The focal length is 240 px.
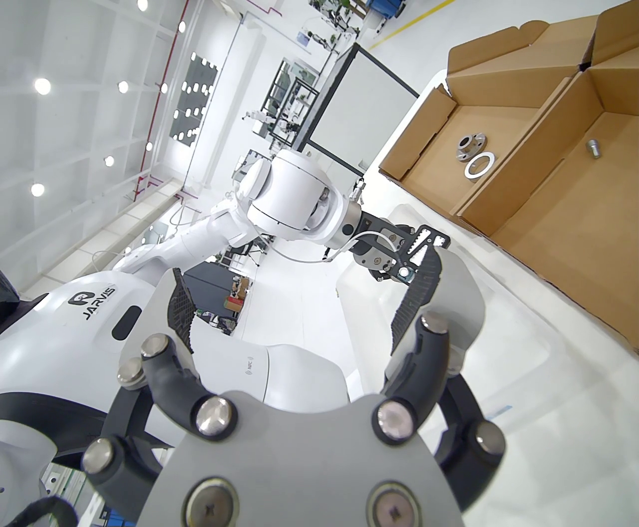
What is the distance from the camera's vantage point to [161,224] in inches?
240.59

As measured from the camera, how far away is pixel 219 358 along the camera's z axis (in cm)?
44.2

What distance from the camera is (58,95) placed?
3.407 meters

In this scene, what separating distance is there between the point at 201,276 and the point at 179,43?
5094mm

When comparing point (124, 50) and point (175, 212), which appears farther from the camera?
point (175, 212)

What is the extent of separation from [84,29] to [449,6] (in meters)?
5.042

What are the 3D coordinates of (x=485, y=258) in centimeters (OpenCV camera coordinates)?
(25.3, 0.5, 32.1)

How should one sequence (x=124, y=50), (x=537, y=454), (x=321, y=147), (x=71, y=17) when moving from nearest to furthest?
(x=537, y=454) < (x=321, y=147) < (x=71, y=17) < (x=124, y=50)

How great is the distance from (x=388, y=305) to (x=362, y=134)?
77.2 cm

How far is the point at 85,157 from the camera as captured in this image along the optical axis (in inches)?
172.43

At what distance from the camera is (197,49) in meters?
5.141

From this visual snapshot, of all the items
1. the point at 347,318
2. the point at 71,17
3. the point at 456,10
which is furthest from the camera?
the point at 71,17

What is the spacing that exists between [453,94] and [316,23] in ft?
20.521

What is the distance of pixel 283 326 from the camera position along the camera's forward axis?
3104mm

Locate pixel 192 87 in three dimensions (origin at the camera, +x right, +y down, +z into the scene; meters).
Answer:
(-2.611, -3.905, 5.426)

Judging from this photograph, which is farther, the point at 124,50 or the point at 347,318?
the point at 124,50

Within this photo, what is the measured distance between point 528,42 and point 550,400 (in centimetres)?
69.9

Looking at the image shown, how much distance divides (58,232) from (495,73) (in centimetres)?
661.2

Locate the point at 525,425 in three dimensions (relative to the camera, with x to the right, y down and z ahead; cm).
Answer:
(21.6, 16.6, 20.9)

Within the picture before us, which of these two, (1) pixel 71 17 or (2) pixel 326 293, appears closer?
(2) pixel 326 293

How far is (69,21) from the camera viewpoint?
9.753ft

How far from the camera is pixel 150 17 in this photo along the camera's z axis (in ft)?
13.553

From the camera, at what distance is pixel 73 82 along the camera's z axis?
352.6 cm
